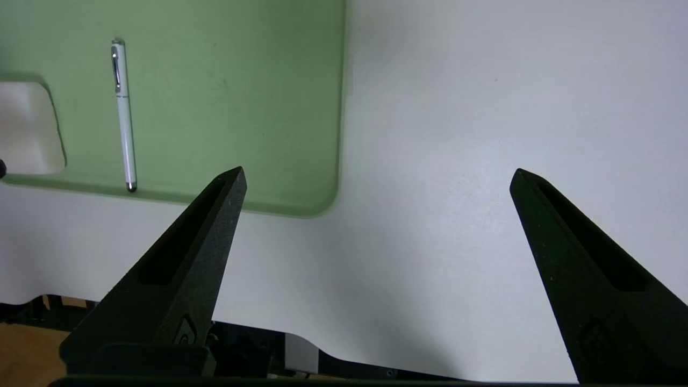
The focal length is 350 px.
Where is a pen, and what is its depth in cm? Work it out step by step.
Position in the image: (123, 118)
Opposite edges: (117, 38), (130, 191)
Size in pixels = √((130 − 117)² + (191 − 38)²) = 154 px
Real size ≈ 14.0 cm
Depth = focal length × real size ÷ size in pixels = 350 × 14.0 ÷ 154 = 31.8 cm
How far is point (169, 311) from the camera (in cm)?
7.3
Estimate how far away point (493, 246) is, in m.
0.314
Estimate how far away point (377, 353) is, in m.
0.360
